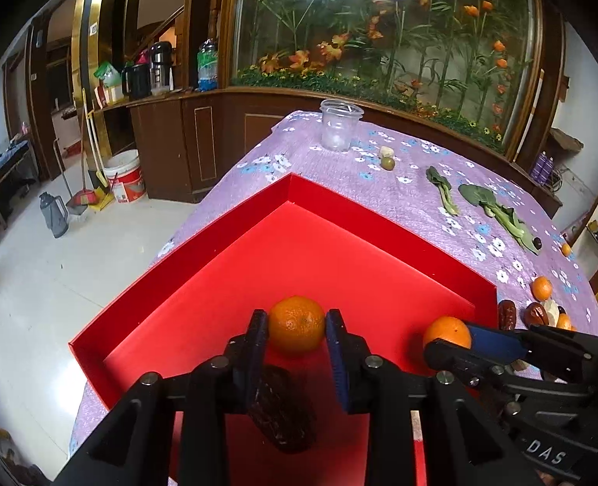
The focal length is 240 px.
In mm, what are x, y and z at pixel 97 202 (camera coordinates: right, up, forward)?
(-1594, 342, 1364)

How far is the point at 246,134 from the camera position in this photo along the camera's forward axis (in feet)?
4.128

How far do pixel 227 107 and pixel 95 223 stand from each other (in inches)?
48.58

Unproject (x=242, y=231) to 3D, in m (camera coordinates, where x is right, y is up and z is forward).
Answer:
(-0.048, 0.010, 0.198)

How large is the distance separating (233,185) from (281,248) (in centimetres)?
13.0

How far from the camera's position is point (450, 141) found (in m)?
1.051

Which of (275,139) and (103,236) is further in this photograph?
(103,236)

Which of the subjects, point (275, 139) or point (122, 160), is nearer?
point (275, 139)

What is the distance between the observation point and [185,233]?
215 mm

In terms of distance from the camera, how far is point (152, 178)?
1356 millimetres

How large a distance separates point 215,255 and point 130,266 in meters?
1.231

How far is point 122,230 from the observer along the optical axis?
122.9 cm

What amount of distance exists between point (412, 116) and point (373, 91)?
0.251 meters

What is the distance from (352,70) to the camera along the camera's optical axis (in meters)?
0.996

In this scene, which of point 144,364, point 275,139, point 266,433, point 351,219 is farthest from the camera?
point 275,139

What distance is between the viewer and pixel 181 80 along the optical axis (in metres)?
1.062

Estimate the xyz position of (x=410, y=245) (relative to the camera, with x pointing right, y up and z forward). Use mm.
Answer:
(100, -1, 197)

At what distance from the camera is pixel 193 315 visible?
14.1 centimetres

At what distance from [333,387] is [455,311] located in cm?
13.5

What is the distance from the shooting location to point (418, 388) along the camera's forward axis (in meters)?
0.062

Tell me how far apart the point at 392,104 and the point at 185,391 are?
139.0cm

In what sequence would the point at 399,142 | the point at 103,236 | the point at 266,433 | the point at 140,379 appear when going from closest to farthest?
the point at 140,379 → the point at 266,433 → the point at 399,142 → the point at 103,236

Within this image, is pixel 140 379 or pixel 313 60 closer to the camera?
pixel 140 379
